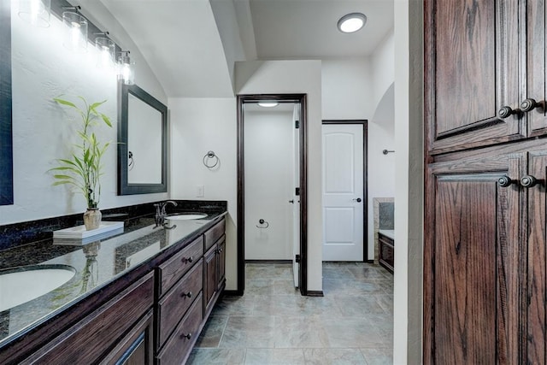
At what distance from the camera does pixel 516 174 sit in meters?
0.60

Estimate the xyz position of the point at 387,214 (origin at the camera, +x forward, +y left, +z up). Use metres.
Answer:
(3.58, -1.63, -0.46)

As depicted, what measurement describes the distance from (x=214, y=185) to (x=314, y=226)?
1110 mm

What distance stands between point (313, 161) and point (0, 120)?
2.15 metres

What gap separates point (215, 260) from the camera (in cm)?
215

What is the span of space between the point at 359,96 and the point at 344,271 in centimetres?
242

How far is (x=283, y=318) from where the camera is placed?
2137 millimetres

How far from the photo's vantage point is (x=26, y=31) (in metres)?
1.11

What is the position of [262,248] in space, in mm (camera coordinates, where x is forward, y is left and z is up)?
(3744, 159, -982)

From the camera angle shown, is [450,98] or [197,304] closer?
[450,98]

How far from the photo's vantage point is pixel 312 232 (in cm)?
258

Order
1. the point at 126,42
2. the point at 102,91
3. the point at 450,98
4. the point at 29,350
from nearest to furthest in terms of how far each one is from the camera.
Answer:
1. the point at 29,350
2. the point at 450,98
3. the point at 102,91
4. the point at 126,42

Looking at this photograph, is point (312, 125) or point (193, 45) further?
point (312, 125)

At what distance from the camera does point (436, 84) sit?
2.97 ft

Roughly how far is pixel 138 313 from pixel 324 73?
11.5ft

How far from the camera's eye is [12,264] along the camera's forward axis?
846mm

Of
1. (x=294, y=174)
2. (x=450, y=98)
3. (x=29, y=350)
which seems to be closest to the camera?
(x=29, y=350)

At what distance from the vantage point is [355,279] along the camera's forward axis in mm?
3002

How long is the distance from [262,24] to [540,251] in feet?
9.80

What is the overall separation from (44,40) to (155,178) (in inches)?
49.9

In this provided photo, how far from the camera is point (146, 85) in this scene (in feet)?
7.13

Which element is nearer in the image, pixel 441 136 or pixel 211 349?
pixel 441 136

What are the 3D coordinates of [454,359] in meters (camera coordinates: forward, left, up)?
(0.80, -0.57, -0.56)
